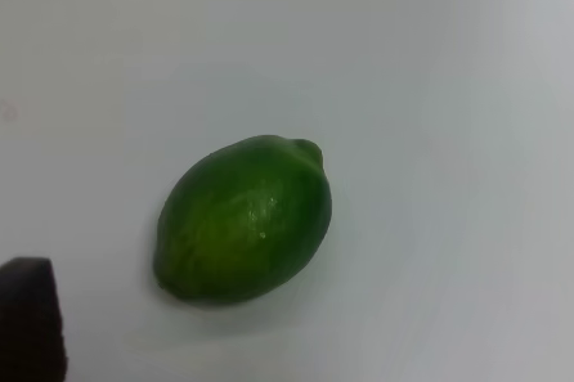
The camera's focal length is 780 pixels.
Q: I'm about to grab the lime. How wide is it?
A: 7.6 centimeters
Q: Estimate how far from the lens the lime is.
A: 33.5 centimeters
